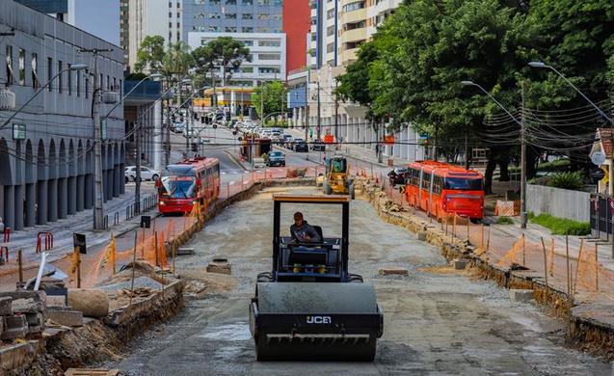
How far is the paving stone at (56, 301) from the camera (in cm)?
2375.0
